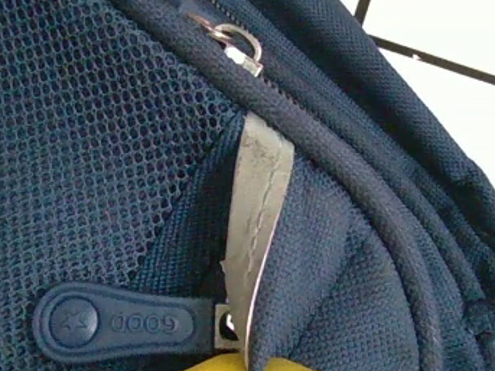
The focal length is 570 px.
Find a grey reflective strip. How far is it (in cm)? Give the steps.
Pixel: (256, 201)
Endpoints: (233, 329), (271, 129)
Apparent size = √((271 − 233)² + (329 − 129)²) = 204 px
Actual size ≈ 3.4 cm
Depth = focal length × actual size ÷ apparent size = 570 × 3.4 ÷ 204 = 9.5 cm
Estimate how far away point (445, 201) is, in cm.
12.9
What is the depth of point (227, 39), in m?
0.11
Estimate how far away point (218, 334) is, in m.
0.09
